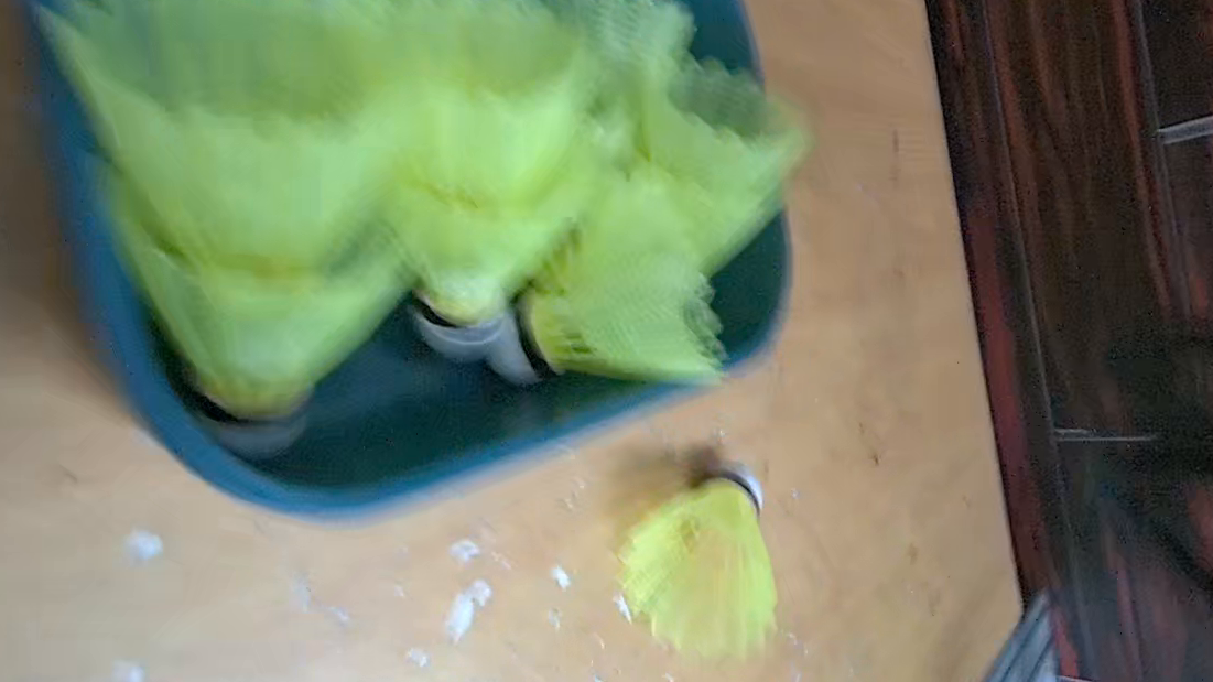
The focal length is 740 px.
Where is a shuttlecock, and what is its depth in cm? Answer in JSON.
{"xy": [699, 582], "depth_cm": 31.6}
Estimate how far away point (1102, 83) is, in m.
0.630
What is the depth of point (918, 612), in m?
0.526
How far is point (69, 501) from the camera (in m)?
0.179
